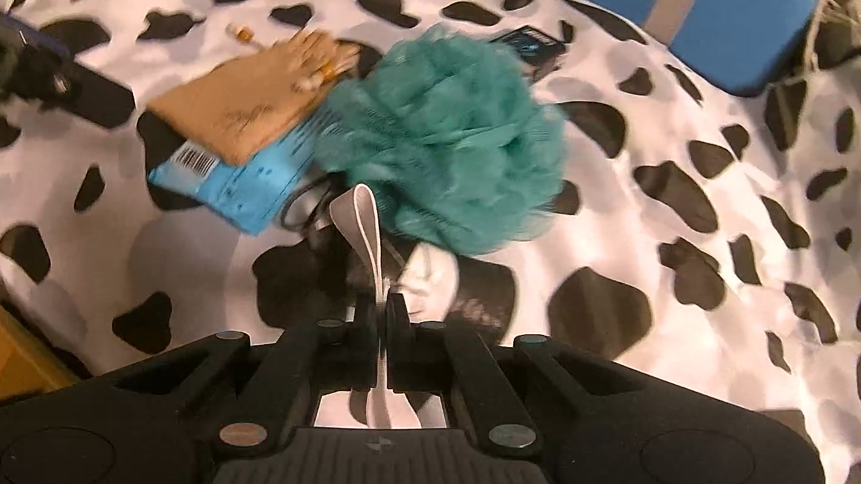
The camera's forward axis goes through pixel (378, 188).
xyz of the clustered teal loofah relative to the camera, in cm, axes x forward, y right, z up.
Answer:
(20.4, 3.6, 1.9)
